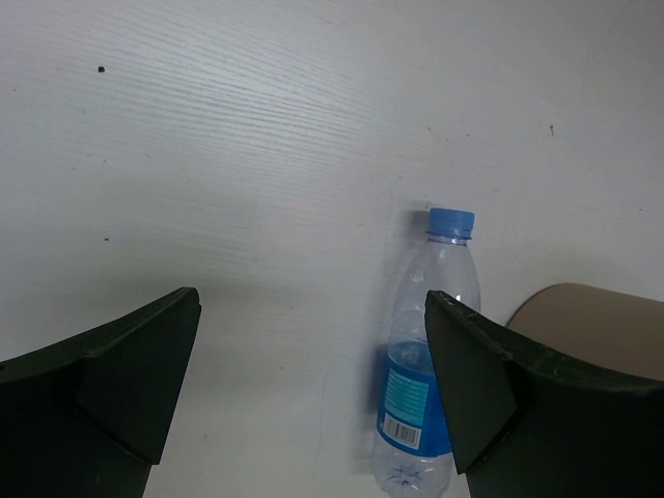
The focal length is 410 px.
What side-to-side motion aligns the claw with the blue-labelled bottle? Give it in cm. right by 7.0 centimetres
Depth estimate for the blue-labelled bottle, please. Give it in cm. 29.8 centimetres
